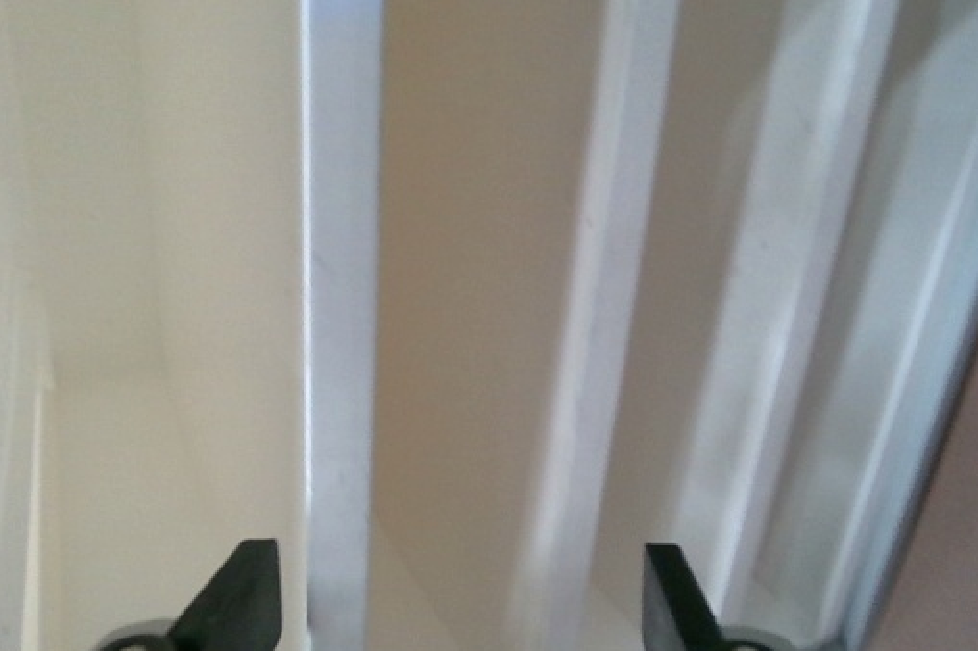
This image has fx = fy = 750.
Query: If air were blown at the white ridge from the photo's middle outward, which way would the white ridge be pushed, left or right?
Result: left
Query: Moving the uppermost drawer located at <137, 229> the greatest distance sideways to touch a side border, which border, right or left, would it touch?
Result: right
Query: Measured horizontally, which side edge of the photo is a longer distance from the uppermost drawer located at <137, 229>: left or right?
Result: right
